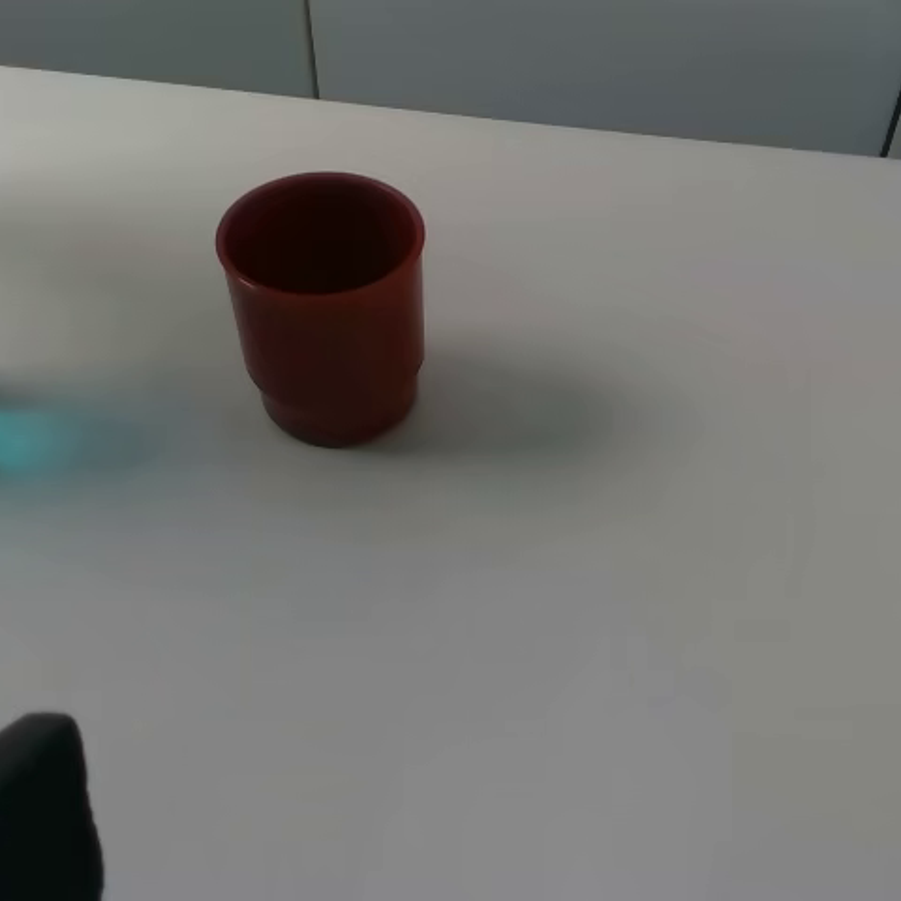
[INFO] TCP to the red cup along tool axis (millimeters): 352
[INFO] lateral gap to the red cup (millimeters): 62 to the left
